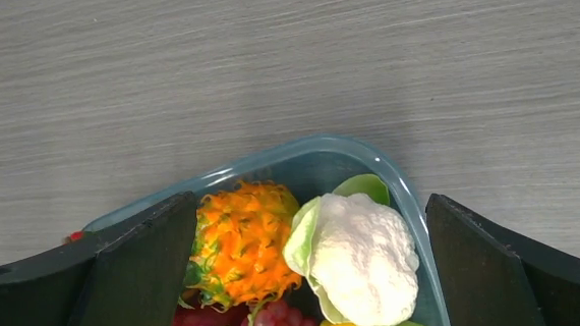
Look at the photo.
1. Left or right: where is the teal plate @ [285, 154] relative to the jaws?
Left
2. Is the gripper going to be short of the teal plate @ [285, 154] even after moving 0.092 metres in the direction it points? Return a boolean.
True
